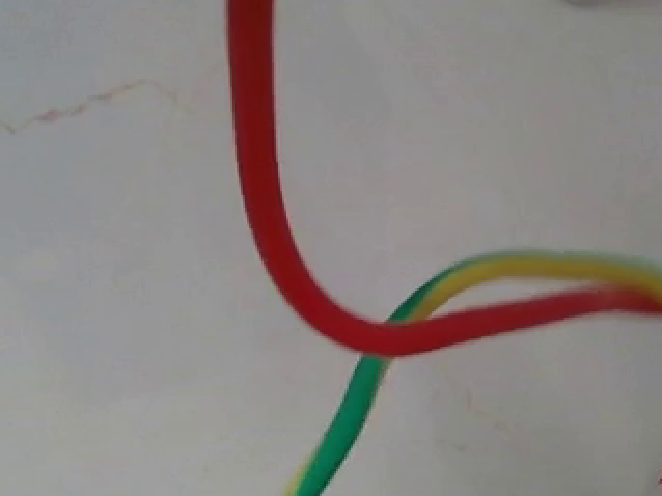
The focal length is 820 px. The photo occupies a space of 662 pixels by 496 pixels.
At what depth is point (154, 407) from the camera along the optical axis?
25.9 centimetres

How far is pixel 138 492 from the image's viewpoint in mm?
242

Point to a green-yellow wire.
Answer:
(324, 461)

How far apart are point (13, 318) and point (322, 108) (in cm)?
14.4

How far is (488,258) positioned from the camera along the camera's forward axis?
0.29 metres

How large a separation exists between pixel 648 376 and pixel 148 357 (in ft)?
0.54

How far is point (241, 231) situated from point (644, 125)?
0.549ft

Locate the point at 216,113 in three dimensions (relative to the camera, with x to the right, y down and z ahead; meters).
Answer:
(-0.046, -0.054, 0.336)

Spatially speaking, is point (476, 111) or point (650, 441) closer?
point (650, 441)

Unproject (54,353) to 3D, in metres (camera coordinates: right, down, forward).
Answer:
(-0.091, 0.035, 0.272)

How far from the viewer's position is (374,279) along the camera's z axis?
286 millimetres

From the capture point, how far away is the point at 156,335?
0.28m

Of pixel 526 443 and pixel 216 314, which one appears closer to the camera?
pixel 526 443

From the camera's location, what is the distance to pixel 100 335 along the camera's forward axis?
27.5 cm

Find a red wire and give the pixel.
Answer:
(256, 108)

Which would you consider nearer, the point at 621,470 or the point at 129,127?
the point at 621,470

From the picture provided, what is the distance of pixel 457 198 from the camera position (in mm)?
308

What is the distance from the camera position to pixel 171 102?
0.34 m

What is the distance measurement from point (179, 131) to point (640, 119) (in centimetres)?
18.6
